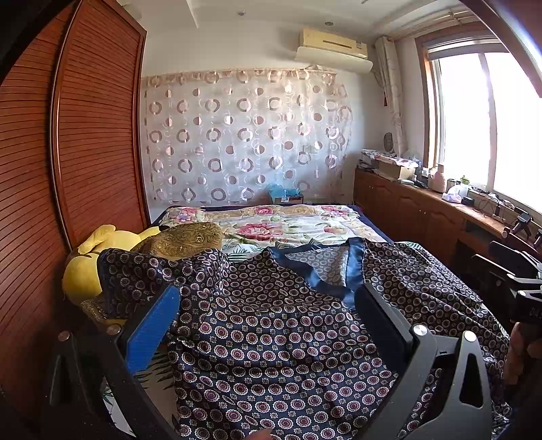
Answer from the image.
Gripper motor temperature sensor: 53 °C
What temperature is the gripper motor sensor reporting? The gripper motor temperature sensor reads 53 °C.
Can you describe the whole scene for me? This is a bedroom with a dark patterned garment with blue trim spread out in front of a bed with floral bedding. Tall slatted wooden doors stand on the left, and a wooden cabinet with items on top runs under a bright window on the right. A patterned curtain hangs on the back wall with an air conditioner above it, and black gripper jaws reach in from the bottom.
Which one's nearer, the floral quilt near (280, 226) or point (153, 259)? Point (153, 259).
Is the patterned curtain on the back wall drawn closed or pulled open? Drawn closed.
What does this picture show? It shows a bedroom where a dark, circle-patterned garment with blue trim is laid out in front of black gripper jaws.
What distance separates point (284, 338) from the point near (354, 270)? 8.5 inches.
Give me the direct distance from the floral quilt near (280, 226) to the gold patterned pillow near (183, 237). 35.8 inches.
